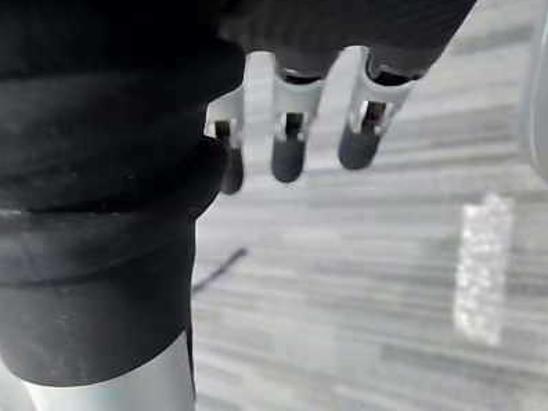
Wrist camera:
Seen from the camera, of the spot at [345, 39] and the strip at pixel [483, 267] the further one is the strip at pixel [483, 267].
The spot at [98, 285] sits 6.2 cm from the camera.
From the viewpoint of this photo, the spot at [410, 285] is 64.4 cm away.
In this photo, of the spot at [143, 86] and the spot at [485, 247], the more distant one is the spot at [485, 247].
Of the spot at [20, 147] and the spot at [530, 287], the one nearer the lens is the spot at [20, 147].
